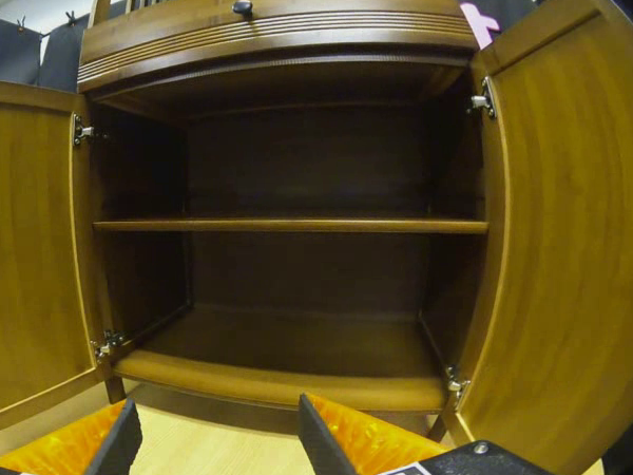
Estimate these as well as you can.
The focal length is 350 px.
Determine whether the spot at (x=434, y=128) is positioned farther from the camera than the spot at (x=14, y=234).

Yes.

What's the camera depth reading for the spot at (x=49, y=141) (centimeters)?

The estimated depth of the spot at (x=49, y=141) from the camera is 35.6 cm.

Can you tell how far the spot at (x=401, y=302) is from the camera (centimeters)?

The distance between the camera and the spot at (x=401, y=302) comes out to 77.9 cm.

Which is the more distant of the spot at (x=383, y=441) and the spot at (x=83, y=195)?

From the camera's viewpoint, the farther of the spot at (x=383, y=441) and the spot at (x=83, y=195) is the spot at (x=83, y=195).

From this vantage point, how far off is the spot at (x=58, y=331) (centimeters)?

From the lens, the spot at (x=58, y=331) is about 37.4 cm away.

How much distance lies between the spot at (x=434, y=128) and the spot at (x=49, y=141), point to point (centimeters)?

The spot at (x=434, y=128) and the spot at (x=49, y=141) are 66.9 cm apart.

